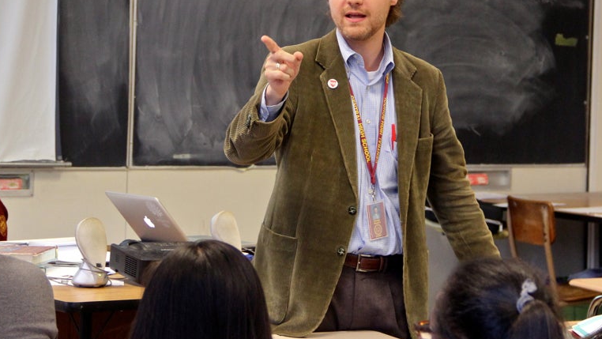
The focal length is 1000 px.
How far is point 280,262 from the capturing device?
8.42 feet

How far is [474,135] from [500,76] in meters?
0.38

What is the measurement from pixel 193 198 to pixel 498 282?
151 inches

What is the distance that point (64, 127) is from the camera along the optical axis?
4.88 m

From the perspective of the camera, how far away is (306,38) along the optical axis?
17.4ft

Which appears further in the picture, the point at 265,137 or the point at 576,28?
the point at 576,28

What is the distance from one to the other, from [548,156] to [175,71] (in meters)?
2.33

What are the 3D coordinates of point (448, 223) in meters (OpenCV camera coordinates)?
(0.40, 0.15, 2.75)

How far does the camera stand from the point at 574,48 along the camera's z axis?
5964 millimetres

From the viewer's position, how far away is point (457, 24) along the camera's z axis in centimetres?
564

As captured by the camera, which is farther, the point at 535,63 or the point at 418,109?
the point at 535,63

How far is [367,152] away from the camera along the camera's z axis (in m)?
2.59

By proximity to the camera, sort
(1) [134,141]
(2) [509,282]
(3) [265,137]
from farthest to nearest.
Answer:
(1) [134,141], (3) [265,137], (2) [509,282]

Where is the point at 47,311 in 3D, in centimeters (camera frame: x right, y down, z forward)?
(-46, 26, 184)

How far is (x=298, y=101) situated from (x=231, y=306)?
117 cm

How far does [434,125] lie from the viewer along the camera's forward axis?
271 cm

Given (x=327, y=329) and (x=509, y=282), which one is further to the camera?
(x=327, y=329)

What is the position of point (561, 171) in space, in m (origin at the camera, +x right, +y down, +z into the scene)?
(1.56, 0.01, 6.00)

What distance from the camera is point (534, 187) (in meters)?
5.91

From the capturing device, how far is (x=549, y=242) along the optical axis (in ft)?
15.8

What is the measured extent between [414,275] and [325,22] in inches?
116

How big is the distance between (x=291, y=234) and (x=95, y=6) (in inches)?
106

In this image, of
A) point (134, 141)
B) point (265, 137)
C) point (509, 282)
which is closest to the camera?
point (509, 282)
